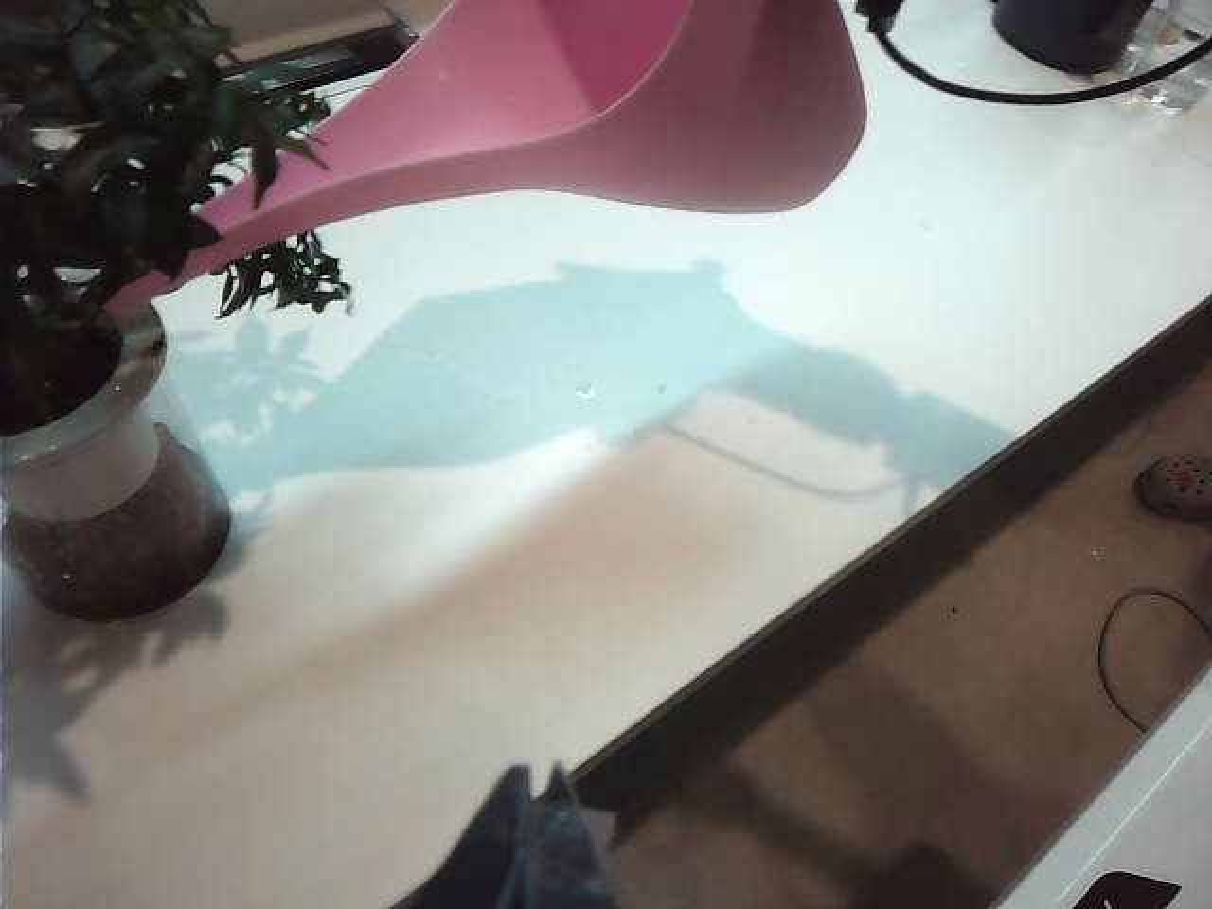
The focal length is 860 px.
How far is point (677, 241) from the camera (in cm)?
64.3
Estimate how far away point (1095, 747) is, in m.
1.21
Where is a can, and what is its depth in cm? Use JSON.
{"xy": [627, 114], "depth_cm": 32.3}
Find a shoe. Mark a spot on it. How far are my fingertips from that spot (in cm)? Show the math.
Where the fingertips would meet: at (537, 801), depth ≈ 9.5 cm
Shoe: at (1178, 487), depth ≈ 145.1 cm
Forward = object depth - fingertip depth = 145.1 - 9.5 = 135.6 cm
Right of the fingertips ≈ 94.4 cm
Down from the fingertips ≈ 1.4 cm
Straight-line distance = √(forward² + right² + down²) = √(135.6² + 94.4² + 1.4²) = 165.2 cm
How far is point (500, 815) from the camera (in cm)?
9.1
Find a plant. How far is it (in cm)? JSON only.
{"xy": [95, 173], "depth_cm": 21.4}
